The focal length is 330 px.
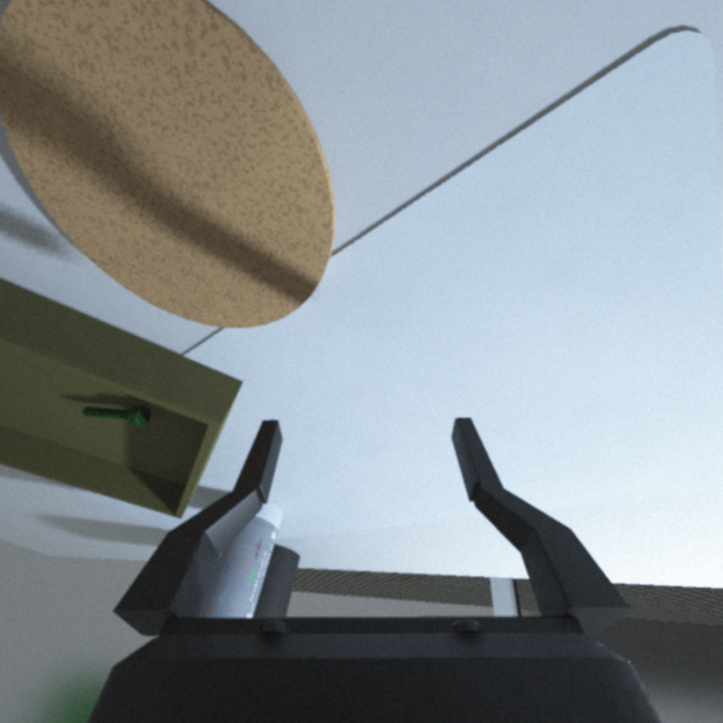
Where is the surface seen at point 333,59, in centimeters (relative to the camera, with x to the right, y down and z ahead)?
(-0.7, -7.2, 8.0)

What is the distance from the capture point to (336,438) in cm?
20.1

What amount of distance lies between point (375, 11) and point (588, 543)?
0.34 metres

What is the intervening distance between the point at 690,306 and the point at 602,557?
259 mm

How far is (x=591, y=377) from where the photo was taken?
139 millimetres

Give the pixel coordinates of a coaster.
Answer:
[168,151]

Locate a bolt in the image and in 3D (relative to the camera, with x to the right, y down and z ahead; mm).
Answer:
[133,415], at (-131, 31, 190)

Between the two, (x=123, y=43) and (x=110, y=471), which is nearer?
(x=123, y=43)

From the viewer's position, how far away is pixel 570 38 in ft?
0.24

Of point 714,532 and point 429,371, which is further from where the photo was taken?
point 714,532

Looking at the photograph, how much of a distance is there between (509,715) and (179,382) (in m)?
0.16

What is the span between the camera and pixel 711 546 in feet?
0.77

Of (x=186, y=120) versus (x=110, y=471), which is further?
(x=110, y=471)

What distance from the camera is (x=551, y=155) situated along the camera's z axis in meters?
0.09

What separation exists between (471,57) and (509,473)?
19.6 cm

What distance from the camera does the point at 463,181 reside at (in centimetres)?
9.4

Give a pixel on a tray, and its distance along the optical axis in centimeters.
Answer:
(100, 446), 24.9 centimeters

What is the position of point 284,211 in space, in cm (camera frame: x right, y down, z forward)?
(-2.4, -4.6, 10.3)

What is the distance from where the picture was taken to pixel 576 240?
0.10 m

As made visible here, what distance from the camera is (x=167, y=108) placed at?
0.09 meters
